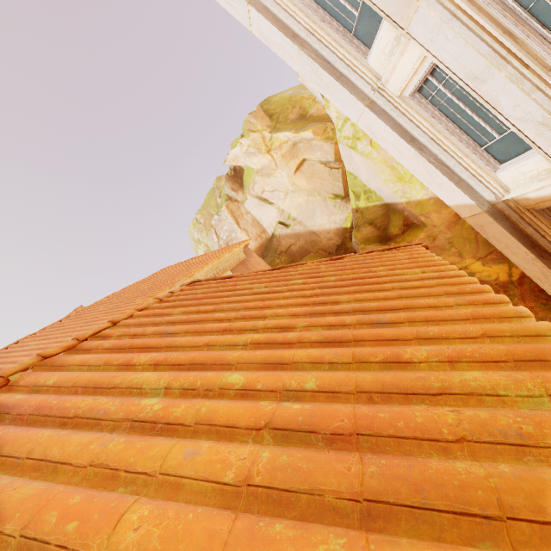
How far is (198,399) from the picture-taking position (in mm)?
1492

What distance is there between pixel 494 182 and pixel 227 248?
10623 millimetres

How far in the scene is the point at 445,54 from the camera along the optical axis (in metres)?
4.68

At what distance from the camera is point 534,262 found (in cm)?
683

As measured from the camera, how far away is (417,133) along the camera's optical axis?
6.52 m

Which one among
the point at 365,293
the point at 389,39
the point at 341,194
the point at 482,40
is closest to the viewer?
the point at 365,293

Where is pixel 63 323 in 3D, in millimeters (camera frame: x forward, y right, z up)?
(9125, -7029, -1583)

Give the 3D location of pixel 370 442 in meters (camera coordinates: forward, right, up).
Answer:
(1.08, 0.37, -0.66)

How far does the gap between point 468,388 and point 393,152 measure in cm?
756

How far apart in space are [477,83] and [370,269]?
4028 mm

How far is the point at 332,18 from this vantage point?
622 cm

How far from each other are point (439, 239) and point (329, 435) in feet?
33.8

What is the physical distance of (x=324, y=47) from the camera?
21.4 ft

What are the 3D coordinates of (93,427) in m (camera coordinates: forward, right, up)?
(1.47, -0.97, -0.81)

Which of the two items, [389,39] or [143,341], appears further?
[389,39]

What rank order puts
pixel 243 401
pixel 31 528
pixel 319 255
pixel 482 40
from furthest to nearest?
pixel 319 255 → pixel 482 40 → pixel 243 401 → pixel 31 528

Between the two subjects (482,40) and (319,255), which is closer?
(482,40)

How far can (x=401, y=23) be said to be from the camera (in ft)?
15.7

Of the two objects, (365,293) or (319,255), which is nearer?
(365,293)

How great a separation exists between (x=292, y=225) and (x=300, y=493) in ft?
59.5

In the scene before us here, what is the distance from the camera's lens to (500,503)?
779 mm

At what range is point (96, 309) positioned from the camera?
31.4ft

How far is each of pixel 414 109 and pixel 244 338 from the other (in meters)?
6.89
